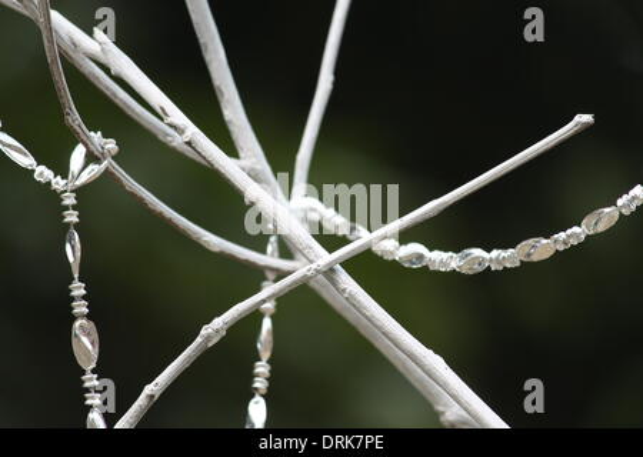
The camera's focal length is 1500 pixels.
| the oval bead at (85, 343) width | 7 mm |
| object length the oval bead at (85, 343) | 15 mm |
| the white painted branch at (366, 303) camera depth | 419 mm |
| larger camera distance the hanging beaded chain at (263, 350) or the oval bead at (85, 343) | the hanging beaded chain |
